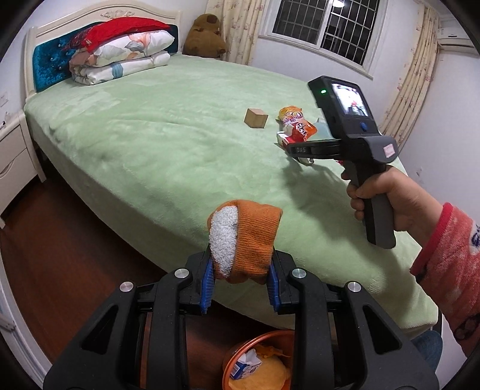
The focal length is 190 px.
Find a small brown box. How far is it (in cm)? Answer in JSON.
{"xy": [255, 118], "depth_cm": 36.7}
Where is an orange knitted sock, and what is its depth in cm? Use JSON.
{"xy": [242, 230], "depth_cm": 8.8}
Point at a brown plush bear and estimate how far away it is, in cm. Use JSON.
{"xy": [204, 41], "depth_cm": 162.3}
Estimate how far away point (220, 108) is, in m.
0.432
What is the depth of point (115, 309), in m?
0.050
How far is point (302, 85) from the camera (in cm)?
115.2
